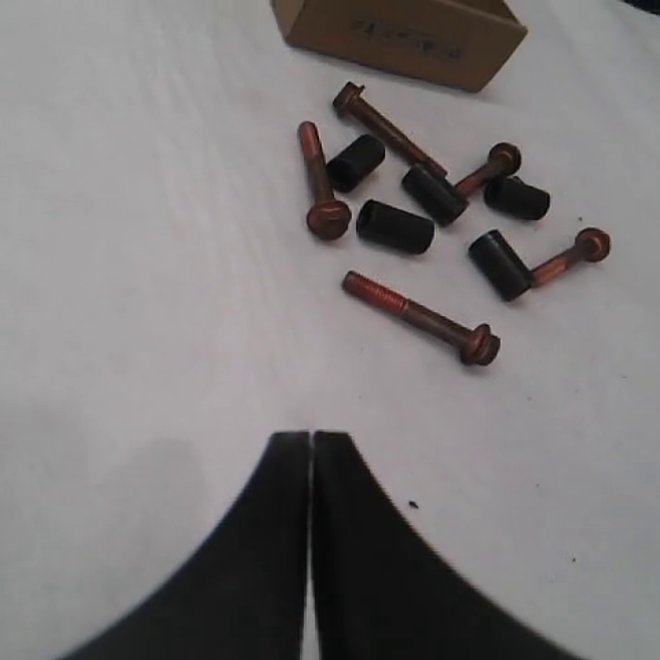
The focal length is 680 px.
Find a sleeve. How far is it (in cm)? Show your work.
Position in the image: (393, 224)
Edge pixels: (357, 215), (430, 241)
Apparent span = sqrt((430 - 357)^2 + (241 - 215)^2) = 77 px
Real span ≈ 3.7 cm
Depth = focal length * real span / apparent span = 680 * 3.7 / 77 = 32.7 cm
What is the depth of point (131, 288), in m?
0.269
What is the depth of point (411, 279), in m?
0.326
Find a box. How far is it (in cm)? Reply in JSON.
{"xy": [399, 35], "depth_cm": 39.3}
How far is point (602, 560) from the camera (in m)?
0.278
